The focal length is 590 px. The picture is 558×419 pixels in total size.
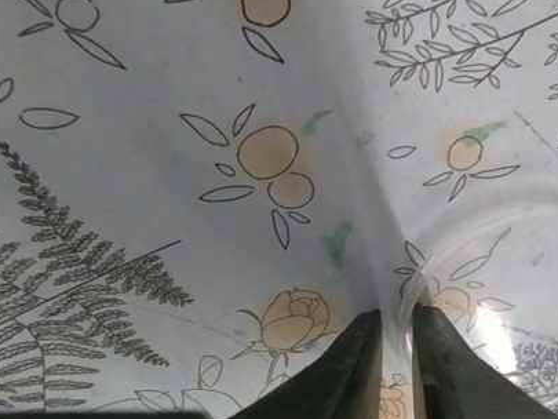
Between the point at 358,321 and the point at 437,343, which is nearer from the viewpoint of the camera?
the point at 437,343

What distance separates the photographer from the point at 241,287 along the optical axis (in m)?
0.142

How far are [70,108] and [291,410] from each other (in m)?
0.074

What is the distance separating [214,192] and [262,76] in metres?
0.027

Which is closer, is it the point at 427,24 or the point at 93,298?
the point at 427,24

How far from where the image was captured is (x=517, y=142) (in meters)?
0.127

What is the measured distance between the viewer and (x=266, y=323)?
0.481 feet

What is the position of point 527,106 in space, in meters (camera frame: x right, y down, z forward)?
(0.054, -0.023, 0.124)

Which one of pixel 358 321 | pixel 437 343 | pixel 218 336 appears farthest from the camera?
pixel 218 336

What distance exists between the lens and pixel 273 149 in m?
0.127

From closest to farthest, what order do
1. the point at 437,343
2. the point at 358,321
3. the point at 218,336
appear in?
the point at 437,343 → the point at 358,321 → the point at 218,336

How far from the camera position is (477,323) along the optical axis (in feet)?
0.489

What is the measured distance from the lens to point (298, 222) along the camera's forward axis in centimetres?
13.5

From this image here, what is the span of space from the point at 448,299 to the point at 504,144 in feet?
0.140

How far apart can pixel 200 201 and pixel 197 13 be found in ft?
0.125

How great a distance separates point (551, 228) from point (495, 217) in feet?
0.053

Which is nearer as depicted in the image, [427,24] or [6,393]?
[427,24]

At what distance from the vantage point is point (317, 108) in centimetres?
12.3

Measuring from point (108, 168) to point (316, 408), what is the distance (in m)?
0.071

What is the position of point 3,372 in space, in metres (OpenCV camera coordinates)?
(-0.062, 0.038, 0.150)

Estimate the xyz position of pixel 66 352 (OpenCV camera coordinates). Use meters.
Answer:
(-0.048, 0.033, 0.148)

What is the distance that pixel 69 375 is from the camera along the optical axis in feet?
0.496

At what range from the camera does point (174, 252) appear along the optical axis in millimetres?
137
